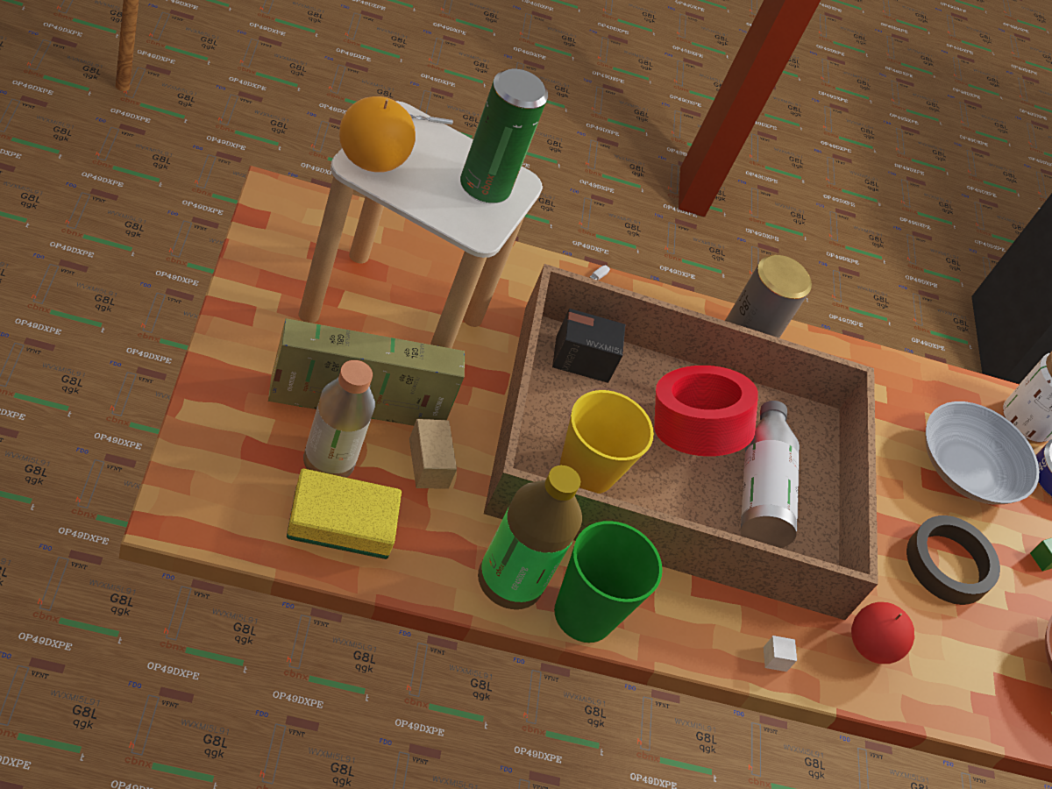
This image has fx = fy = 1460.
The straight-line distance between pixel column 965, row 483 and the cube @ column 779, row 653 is 0.39 metres.
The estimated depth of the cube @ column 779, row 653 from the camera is 1.46 metres.
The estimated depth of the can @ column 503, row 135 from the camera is 1.37 metres.
